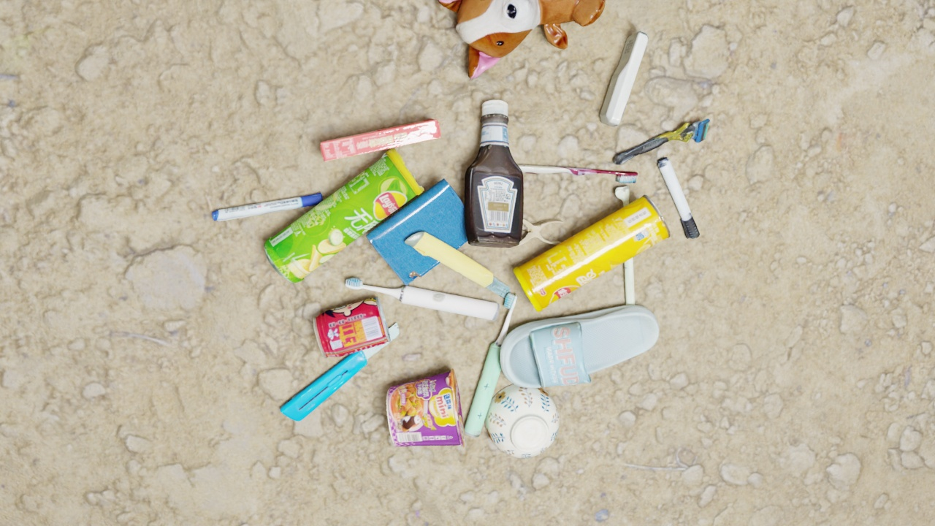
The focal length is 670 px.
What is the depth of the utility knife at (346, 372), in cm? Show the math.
Opposite edges: (286, 417), (398, 327)
True size parallel to the image plane ≈ 20.6 cm
Apparent size = √((398 − 286)² + (417 − 327)²) = 144 px
Distance from the camera = focal length × true size ÷ apparent size = 670 × 20.6 ÷ 144 = 95.8 cm
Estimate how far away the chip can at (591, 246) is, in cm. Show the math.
Opposite edges: (524, 291), (660, 215)
True size parallel to the image plane ≈ 21.8 cm
Apparent size = √((660 − 524)² + (291 − 215)²) = 156 px
Distance from the camera = focal length × true size ÷ apparent size = 670 × 21.8 ÷ 156 = 93.6 cm
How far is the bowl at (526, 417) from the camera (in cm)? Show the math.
Opposite edges: (485, 422), (559, 422)
True size parallel to the image plane ≈ 11.0 cm
Apparent size = 559 − 485 = 74 px
Distance from the camera = focal length × true size ÷ apparent size = 670 × 11.0 ÷ 74 = 99.6 cm
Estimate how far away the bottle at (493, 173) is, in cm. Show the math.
Opposite edges: (493, 100), (493, 247)
True size parallel to the image plane ≈ 19.8 cm
Apparent size = 247 − 100 = 147 px
Distance from the camera = focal length × true size ÷ apparent size = 670 × 19.8 ÷ 147 = 90.2 cm
